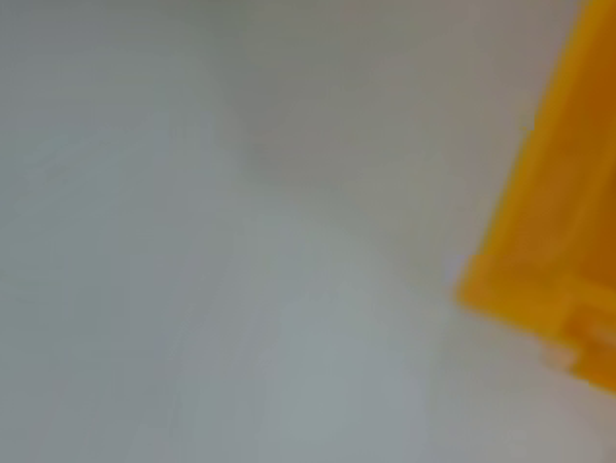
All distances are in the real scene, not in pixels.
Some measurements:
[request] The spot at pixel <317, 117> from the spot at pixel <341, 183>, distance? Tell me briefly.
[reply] Just about 0.5 inches.
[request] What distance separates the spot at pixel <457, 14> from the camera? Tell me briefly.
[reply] I'd estimate 8.7 inches.
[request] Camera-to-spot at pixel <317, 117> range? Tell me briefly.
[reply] Roughly 8.7 inches from the viewpoint.
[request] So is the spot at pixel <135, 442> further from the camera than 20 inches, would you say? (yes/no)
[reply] No
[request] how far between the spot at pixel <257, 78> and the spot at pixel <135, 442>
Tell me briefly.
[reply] Around 2.8 inches.
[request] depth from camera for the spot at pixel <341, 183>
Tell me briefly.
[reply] 8.6 inches from the camera.
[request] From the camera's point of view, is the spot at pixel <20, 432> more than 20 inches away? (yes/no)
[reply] No
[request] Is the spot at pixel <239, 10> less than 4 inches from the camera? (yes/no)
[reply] No
